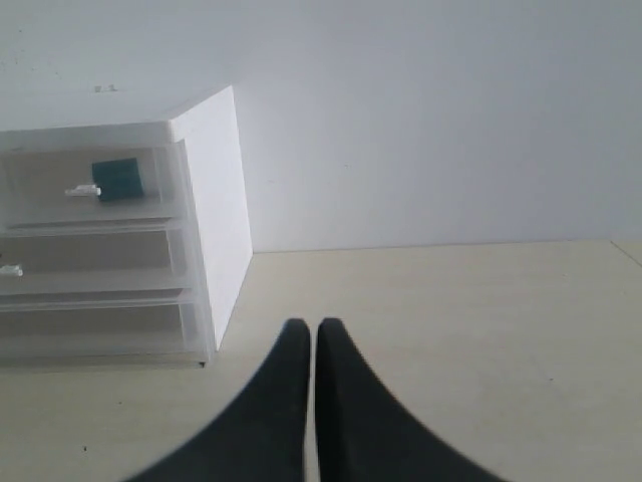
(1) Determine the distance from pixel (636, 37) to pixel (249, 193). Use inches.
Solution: 20.3 inches
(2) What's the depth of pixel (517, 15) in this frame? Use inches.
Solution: 23.1 inches
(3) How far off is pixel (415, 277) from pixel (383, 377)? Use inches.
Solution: 7.9 inches
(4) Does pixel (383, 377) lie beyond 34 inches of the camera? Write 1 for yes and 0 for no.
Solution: 0
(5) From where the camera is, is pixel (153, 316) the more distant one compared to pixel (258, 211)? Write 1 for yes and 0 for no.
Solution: 0
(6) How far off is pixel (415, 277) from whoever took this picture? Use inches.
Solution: 24.8 inches
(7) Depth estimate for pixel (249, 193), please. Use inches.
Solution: 27.0 inches
